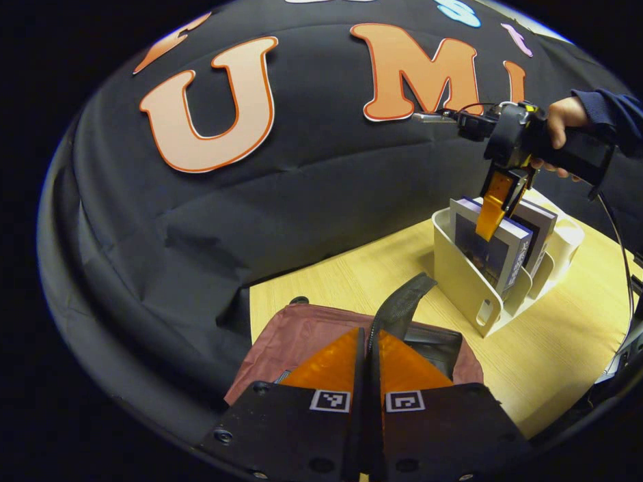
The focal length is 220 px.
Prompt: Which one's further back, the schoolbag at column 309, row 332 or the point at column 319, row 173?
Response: point at column 319, row 173

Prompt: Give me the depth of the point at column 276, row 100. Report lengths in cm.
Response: 32

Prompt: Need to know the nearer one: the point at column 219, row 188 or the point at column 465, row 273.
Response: point at column 465, row 273

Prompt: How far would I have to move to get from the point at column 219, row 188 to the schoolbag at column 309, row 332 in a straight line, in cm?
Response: 37

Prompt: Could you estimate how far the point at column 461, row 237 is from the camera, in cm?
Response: 35

